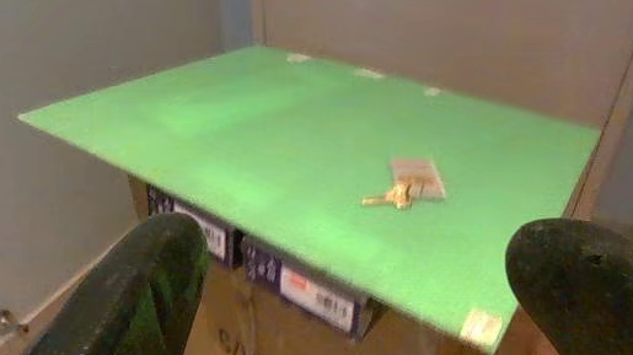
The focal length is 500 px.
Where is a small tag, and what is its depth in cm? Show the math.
Location: (481, 327)
Opposite edges: (464, 321), (497, 334)
Span in pixels = √((497 - 464)² + (334 - 321)²) = 35 px
Physical span ≈ 2.4 cm
Depth = focal length · physical span / span in pixels = 500 · 2.4 / 35 = 34.3 cm
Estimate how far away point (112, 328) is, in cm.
6.3
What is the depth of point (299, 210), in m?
0.47
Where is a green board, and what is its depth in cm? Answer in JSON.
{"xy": [273, 141], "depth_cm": 58.4}
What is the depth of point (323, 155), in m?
0.56
